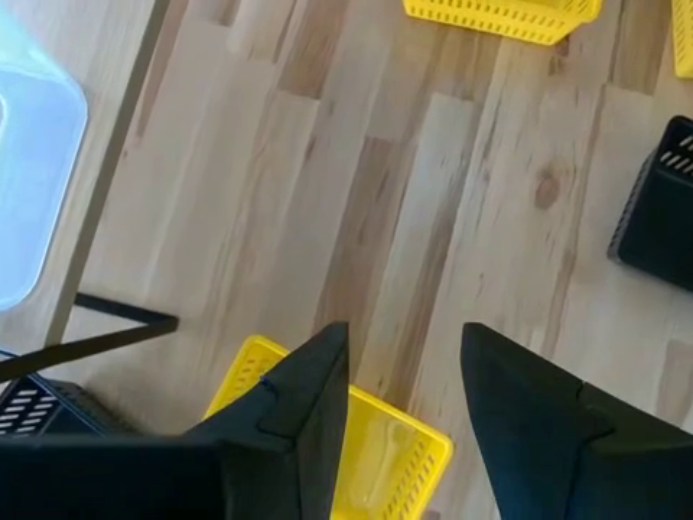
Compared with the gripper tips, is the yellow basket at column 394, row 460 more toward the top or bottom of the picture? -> bottom
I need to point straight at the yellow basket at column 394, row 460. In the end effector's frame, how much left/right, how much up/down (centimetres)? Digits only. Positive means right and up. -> (1, -21)
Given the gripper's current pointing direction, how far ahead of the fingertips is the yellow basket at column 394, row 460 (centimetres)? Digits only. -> 19
